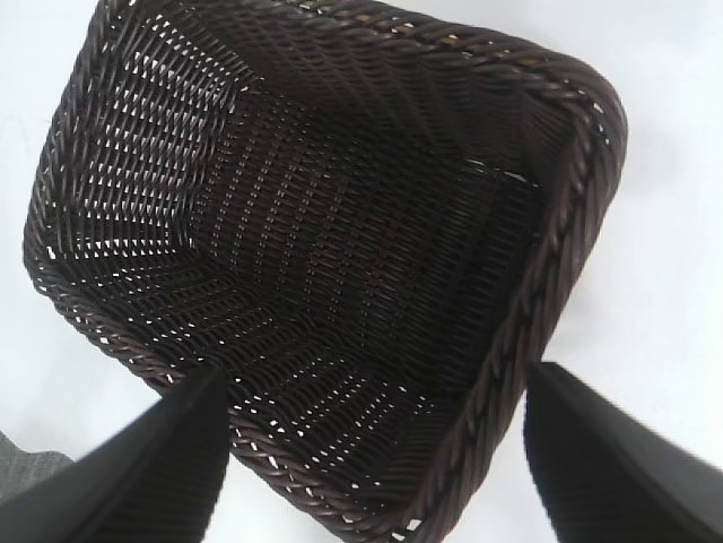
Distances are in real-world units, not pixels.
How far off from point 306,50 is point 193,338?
15.5 cm

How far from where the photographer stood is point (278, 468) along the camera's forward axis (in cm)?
23.1

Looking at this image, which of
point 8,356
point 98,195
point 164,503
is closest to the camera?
point 164,503

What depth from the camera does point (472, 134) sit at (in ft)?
0.913

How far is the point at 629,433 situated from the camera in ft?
0.290

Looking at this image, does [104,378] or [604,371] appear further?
[104,378]

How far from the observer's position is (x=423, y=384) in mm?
304

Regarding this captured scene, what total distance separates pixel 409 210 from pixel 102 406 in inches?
9.97

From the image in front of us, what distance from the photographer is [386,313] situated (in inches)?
12.58

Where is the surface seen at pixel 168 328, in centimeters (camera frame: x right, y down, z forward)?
(-10.3, 3.6, 30.4)

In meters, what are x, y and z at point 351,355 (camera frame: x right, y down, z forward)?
(-0.008, 0.054, 0.322)

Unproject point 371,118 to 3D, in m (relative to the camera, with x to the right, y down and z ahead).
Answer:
(0.003, -0.079, 0.326)

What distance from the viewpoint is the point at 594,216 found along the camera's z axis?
183mm

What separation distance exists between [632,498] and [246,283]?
1.002 feet

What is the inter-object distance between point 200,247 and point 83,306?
9.7cm

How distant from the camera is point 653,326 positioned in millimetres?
268

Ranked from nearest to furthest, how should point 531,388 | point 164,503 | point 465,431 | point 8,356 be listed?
point 164,503, point 531,388, point 465,431, point 8,356

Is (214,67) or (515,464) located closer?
(515,464)

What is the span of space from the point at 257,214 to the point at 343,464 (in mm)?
179

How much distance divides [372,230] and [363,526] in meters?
0.167

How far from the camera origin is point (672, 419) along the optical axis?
25.9cm

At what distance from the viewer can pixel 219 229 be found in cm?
37.7
